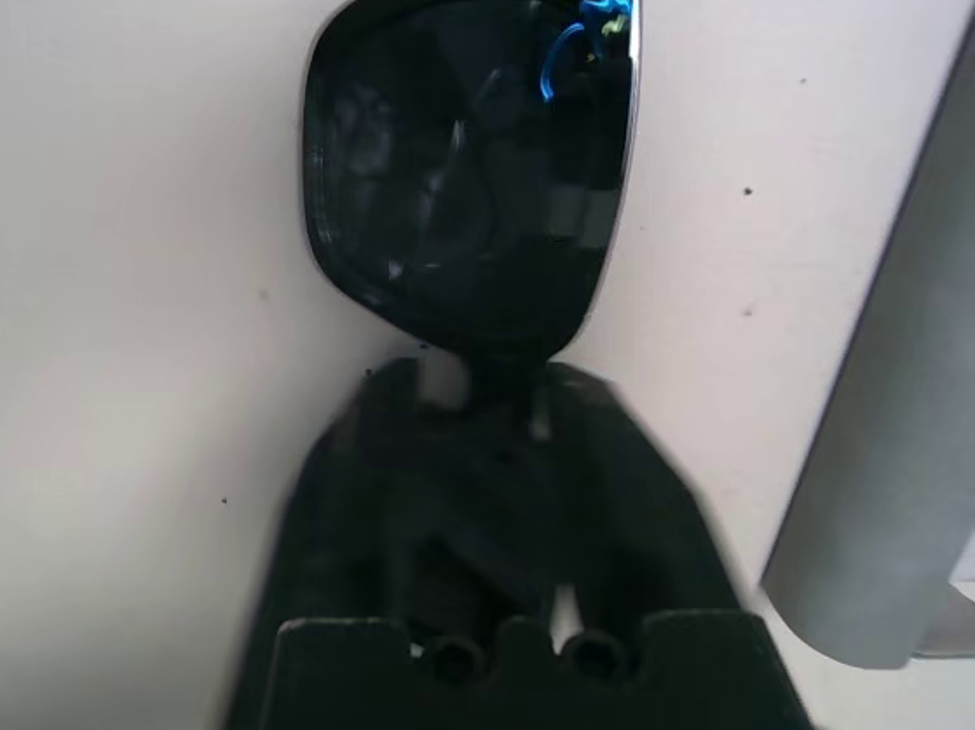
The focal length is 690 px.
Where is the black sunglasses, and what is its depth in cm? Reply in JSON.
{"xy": [468, 173], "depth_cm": 11.0}
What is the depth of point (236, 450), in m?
0.140
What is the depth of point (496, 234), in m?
0.113
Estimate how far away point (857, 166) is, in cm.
13.4
